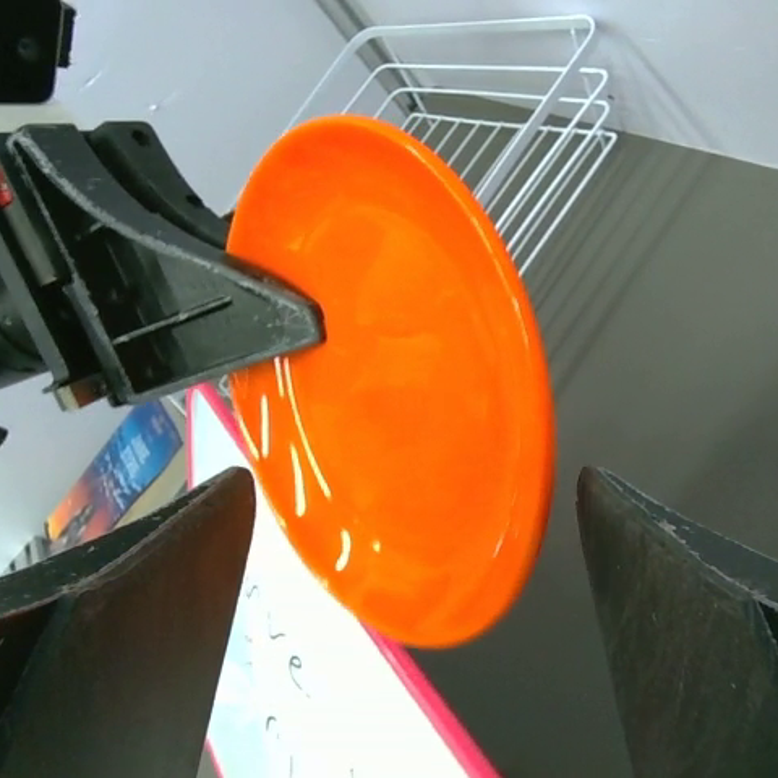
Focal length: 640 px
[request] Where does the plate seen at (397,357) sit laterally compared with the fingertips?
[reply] Left 0.6 cm
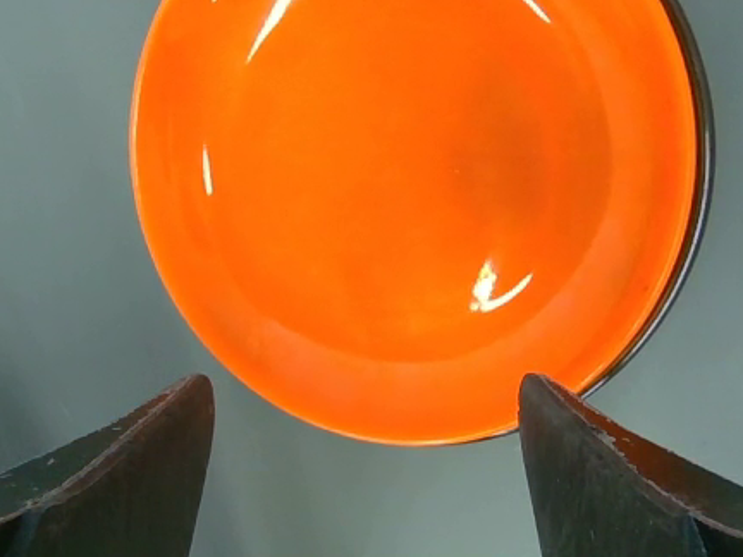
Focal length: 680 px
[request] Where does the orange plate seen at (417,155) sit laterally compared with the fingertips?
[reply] Right 1.4 cm
